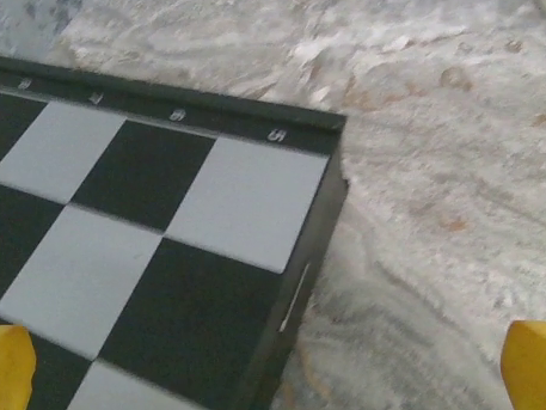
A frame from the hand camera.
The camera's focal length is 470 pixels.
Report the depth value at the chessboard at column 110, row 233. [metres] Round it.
approximately 0.15 m
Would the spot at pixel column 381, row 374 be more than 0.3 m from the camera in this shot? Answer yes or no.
no
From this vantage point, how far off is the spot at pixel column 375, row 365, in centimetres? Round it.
approximately 15 cm
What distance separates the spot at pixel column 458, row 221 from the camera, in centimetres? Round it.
approximately 18 cm
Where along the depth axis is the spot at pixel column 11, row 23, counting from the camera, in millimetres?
approximately 303 mm
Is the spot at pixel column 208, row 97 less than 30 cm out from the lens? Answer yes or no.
yes
